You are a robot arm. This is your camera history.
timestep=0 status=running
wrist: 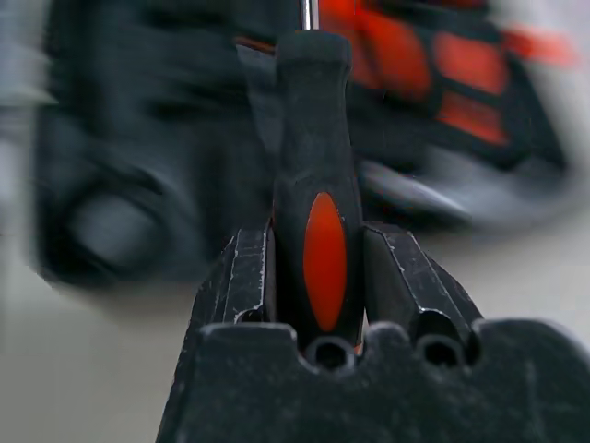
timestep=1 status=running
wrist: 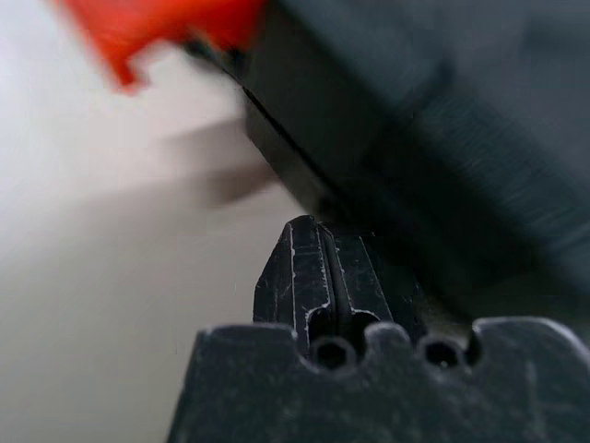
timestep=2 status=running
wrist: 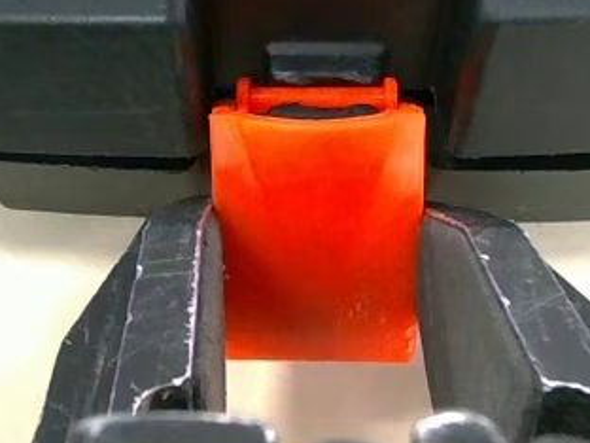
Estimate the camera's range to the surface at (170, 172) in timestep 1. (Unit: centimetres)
10.3 centimeters
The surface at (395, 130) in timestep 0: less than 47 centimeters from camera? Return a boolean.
true
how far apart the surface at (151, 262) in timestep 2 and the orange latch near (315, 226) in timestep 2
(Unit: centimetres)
2.5 centimeters
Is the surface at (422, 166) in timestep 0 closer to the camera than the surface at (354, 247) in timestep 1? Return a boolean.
false
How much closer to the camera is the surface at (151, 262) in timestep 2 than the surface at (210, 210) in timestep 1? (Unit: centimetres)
2.2 centimeters
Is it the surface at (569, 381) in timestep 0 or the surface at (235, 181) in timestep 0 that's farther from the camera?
the surface at (235, 181) in timestep 0
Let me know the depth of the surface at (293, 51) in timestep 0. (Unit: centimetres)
11.3 centimeters
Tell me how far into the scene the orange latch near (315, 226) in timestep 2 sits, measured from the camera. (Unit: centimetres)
9.7 centimeters
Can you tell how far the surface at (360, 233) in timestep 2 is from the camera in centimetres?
9.8 centimeters
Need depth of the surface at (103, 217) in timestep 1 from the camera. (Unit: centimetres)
9.7 centimeters
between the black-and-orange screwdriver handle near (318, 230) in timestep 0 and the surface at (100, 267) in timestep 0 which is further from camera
the surface at (100, 267) in timestep 0
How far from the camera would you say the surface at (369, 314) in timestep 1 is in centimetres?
6.0 centimeters
